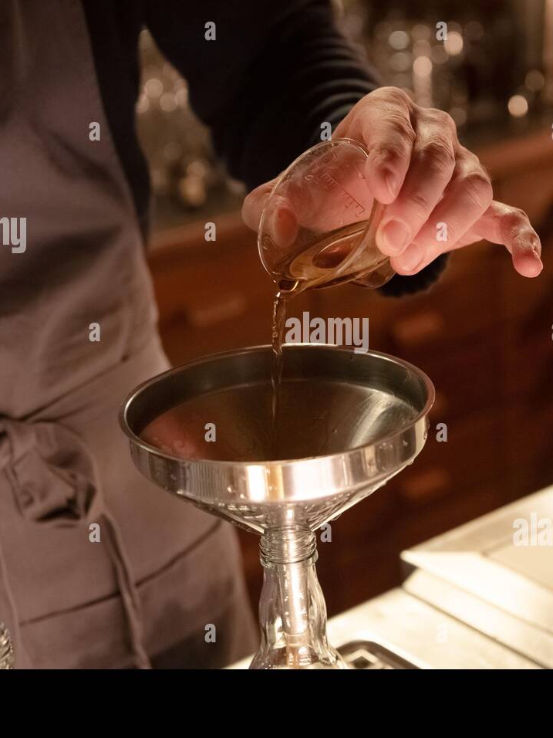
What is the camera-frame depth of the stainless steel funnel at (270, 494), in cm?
75.5
